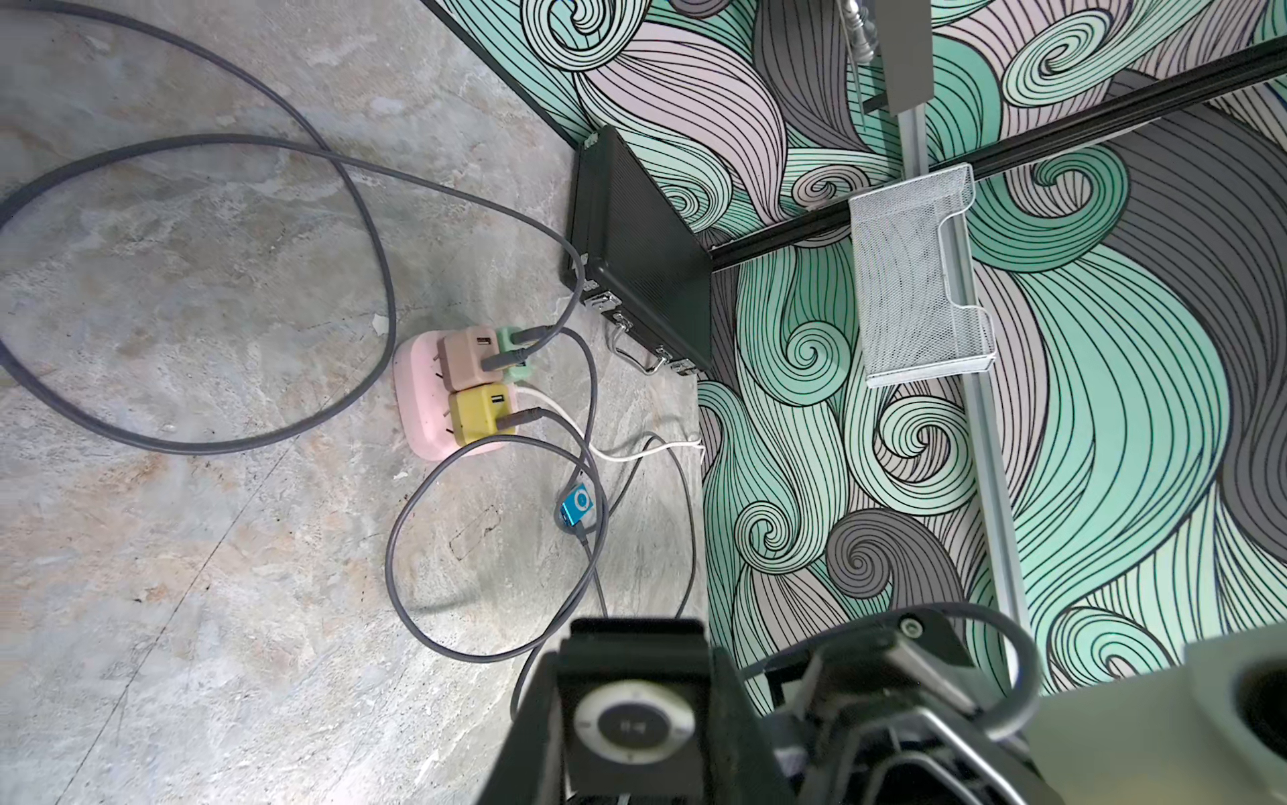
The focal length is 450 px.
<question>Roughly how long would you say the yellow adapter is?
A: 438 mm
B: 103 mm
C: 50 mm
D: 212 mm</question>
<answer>C</answer>
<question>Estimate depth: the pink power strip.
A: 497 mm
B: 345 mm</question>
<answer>B</answer>
